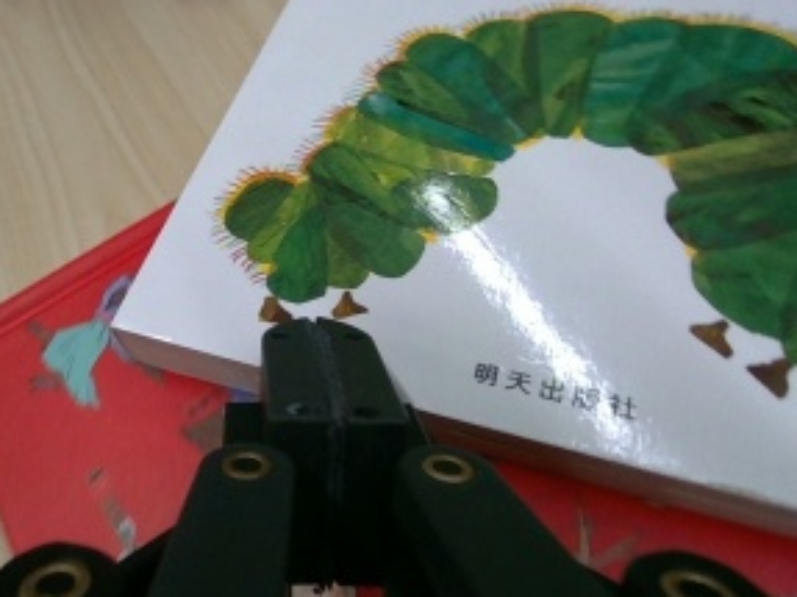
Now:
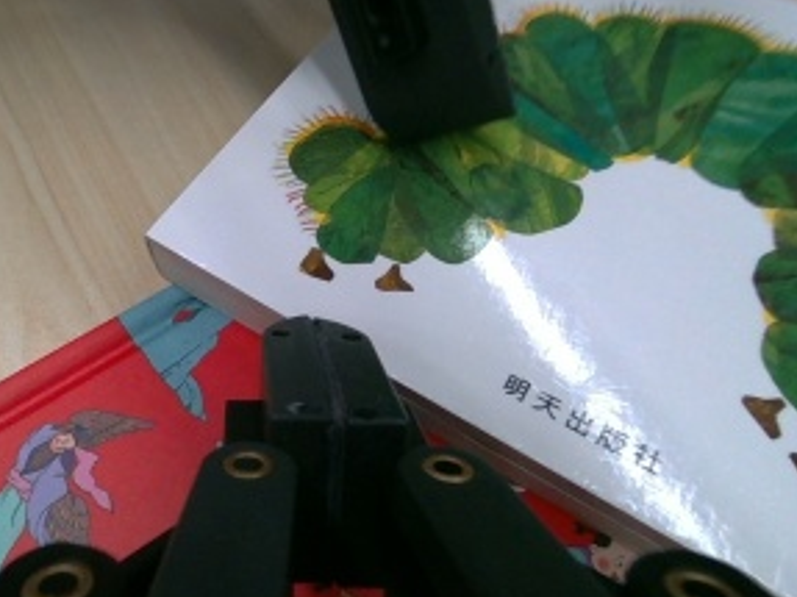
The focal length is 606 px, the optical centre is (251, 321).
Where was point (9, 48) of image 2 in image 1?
[89, 26]
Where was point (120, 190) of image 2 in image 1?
[179, 120]
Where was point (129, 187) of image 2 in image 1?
[185, 117]
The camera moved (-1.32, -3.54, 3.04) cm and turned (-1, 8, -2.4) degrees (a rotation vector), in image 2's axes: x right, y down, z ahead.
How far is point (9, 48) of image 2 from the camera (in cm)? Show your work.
Same point in image 1: (89, 26)
Lens distortion: small
With the camera's turn undone = (89, 26) rotated by (1, -8, 2.4) degrees = (6, -11)
Parallax in y = -11 - 48 = -59 px
Pixels from centre = -11 - 321 = -332 px
Depth = (focal length * move down - pixels from centre * move ahead) / parallax = (606 * (-3.54) - (-332) * 3.04) / (-59) = (-2145.24 - (-1009.28)) / (-59) = -1135.96 / (-59) = 19.3 cm
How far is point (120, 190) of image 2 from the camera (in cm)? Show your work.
Same point in image 1: (179, 120)
Lens distortion: small
With the camera's turn undone = (179, 120) rotated by (1, -8, 2.4) degrees = (100, 98)
Parallax in y = 98 - 190 = -92 px
Pixels from centre = 98 - 321 = -223 px
Depth = (focal length * move down - pixels from centre * move ahead) / parallax = (606 * (-3.54) - (-223) * 3.04) / (-92) = (-2145.24 - (-677.92)) / (-92) = -1467.32 / (-92) = 15.9 cm
